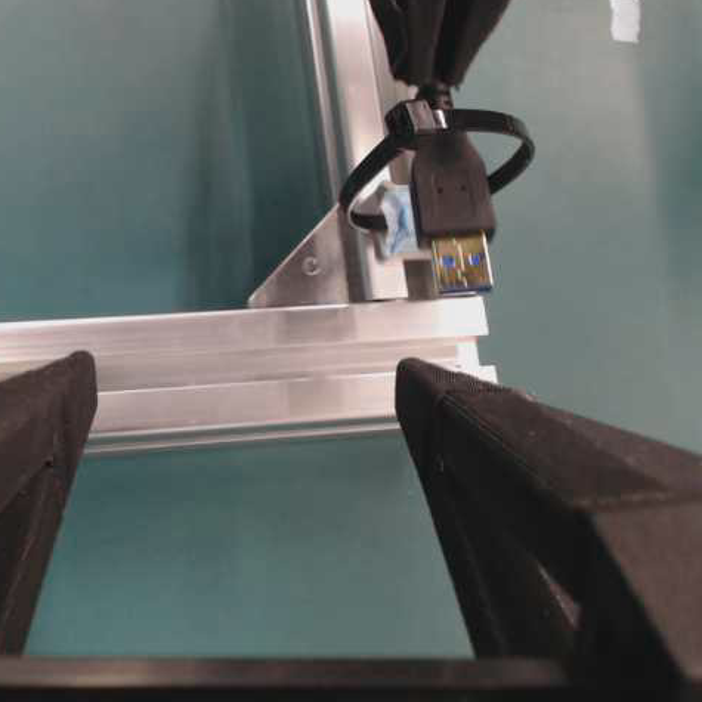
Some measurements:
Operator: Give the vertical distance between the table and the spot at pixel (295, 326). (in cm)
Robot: 2.9
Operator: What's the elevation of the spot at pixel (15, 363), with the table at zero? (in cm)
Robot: 2.7
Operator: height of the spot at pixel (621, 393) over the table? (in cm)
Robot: 0.0
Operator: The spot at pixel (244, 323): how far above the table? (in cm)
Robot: 2.9
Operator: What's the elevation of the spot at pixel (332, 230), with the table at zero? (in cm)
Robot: 2.5
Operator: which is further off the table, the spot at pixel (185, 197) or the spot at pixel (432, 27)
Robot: spot at pixel (432, 27)
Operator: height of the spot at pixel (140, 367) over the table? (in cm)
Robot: 2.7
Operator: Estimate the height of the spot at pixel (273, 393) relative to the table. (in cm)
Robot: 2.8
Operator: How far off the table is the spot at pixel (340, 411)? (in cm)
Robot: 2.8
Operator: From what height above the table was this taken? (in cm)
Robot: 24.6
